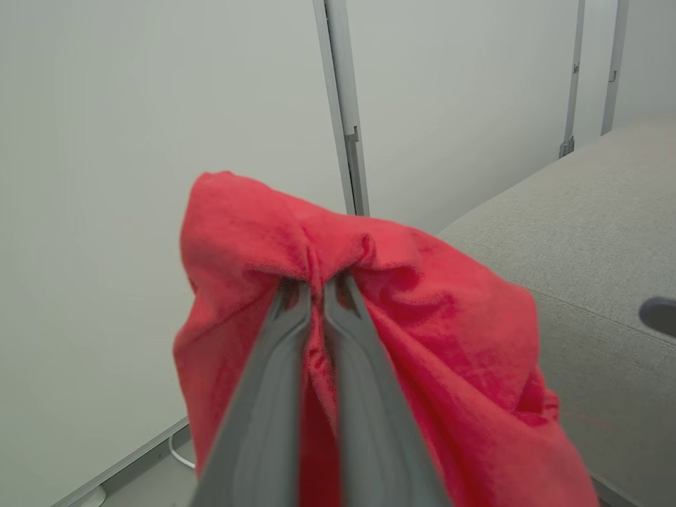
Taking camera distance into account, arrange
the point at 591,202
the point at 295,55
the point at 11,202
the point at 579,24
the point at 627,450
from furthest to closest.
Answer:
the point at 579,24 → the point at 295,55 → the point at 591,202 → the point at 11,202 → the point at 627,450

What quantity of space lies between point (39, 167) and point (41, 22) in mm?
180

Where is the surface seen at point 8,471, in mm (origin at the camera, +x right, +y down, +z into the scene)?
(-521, 347, 504)

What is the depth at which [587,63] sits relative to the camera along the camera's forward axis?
122.0 centimetres

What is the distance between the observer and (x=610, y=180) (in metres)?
0.59

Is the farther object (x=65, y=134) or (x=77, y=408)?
(x=77, y=408)

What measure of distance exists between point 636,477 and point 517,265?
0.27 metres

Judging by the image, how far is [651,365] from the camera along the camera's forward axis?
0.34 meters

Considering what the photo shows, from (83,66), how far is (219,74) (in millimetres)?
190

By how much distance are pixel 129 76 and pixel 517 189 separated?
69.5cm

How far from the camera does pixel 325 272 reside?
0.294 ft

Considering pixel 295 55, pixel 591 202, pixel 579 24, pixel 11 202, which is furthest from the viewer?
pixel 579 24

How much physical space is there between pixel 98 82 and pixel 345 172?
1.563 ft

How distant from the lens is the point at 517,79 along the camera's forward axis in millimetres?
1061

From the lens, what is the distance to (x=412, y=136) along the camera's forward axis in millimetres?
864

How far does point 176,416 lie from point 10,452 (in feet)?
0.85

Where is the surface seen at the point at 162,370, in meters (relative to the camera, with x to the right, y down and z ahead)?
(-0.323, 0.217, 0.626)

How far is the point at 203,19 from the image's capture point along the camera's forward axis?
502 millimetres

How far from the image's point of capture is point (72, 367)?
527 mm

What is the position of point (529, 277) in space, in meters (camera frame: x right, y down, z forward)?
(0.248, 0.031, 0.453)

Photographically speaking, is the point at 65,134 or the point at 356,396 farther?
the point at 65,134

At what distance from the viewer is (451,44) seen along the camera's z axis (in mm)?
844
